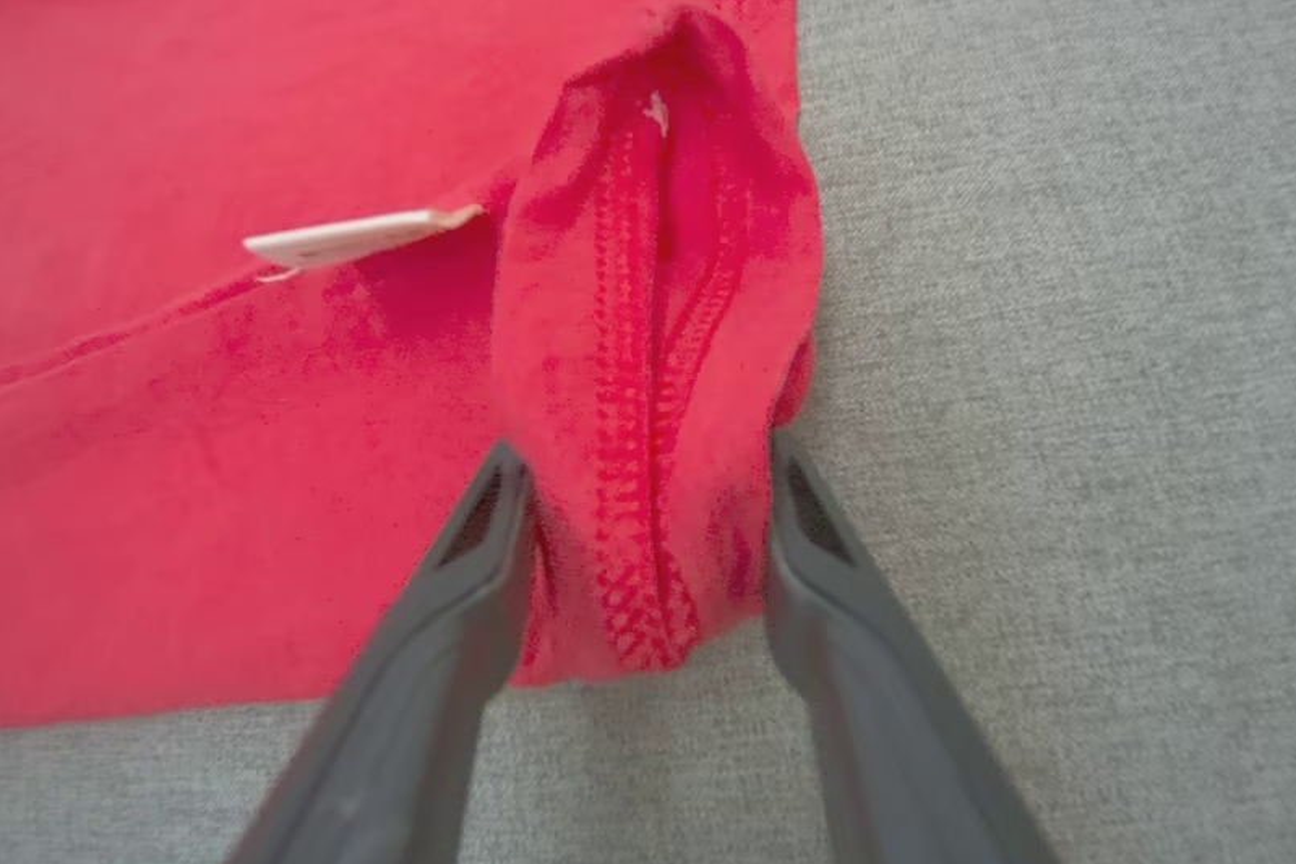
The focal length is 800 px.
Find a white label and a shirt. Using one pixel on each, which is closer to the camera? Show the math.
White label: at (357, 239), depth ≈ 14.4 cm
Shirt: at (119, 196), depth ≈ 19.8 cm
Comparison: 14.4 < 19.8
Closer: white label
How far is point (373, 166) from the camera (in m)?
0.180
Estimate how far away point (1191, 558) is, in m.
0.114
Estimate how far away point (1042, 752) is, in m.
0.111
